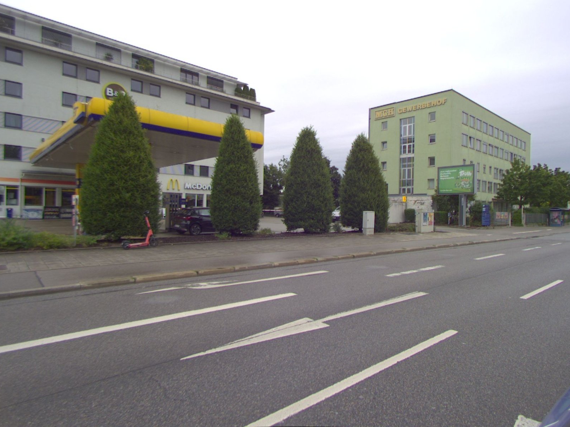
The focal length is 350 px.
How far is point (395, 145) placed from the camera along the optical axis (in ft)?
189

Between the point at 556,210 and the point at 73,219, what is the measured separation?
59.1 metres

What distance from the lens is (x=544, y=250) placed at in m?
15.3

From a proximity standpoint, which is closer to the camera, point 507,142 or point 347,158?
point 347,158

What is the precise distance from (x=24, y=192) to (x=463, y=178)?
40778 mm

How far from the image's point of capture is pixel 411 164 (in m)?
58.0

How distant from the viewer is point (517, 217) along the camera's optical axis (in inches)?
1709

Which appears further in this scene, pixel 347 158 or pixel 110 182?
pixel 347 158

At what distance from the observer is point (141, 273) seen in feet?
27.2

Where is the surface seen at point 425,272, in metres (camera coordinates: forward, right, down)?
(9.31, 3.75, 1.52)

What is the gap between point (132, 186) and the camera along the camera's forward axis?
12.6m

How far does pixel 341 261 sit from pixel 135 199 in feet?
24.5

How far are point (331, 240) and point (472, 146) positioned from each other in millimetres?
48467

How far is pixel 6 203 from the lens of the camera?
31899mm

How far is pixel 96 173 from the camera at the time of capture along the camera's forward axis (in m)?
12.4

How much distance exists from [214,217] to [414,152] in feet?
154

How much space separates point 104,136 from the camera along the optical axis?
12761 millimetres

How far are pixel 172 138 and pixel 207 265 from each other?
1049cm

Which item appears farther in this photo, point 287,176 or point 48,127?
point 48,127

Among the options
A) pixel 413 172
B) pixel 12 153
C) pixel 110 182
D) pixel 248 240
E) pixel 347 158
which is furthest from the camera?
pixel 413 172

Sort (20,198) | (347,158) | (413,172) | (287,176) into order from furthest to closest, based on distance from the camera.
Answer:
(413,172), (20,198), (347,158), (287,176)

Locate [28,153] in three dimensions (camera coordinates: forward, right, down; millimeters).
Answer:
(32610, -22966, -5225)

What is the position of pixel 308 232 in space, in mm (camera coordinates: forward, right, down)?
(19129, 1283, 988)
